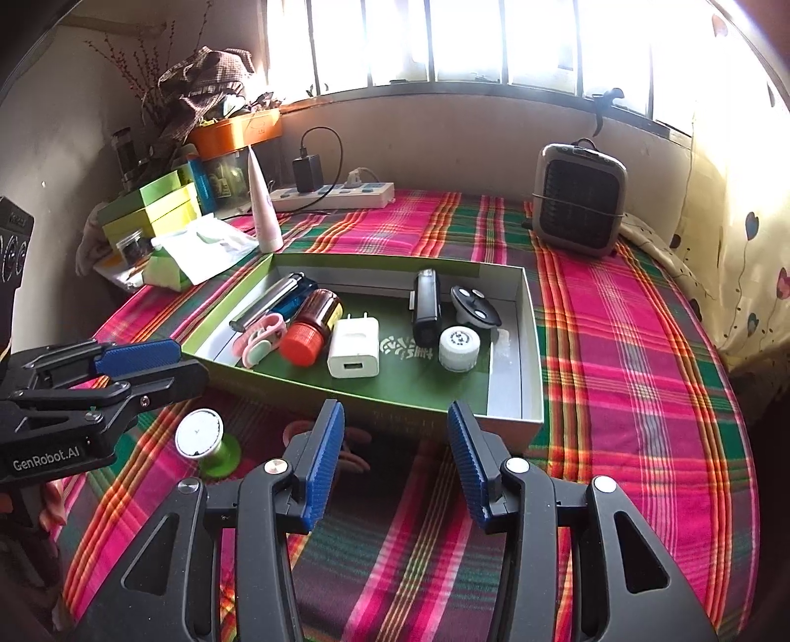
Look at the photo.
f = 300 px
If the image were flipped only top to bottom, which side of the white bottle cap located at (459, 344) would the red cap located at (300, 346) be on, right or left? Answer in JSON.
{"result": "left"}
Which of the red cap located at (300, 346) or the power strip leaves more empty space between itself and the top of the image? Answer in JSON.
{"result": "the red cap"}
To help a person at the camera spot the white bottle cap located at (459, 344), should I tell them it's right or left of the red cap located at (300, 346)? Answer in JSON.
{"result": "right"}
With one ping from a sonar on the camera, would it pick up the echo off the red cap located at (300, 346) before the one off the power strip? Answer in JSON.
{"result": "yes"}
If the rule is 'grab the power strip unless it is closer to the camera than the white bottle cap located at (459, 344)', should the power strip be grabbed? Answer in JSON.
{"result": "yes"}
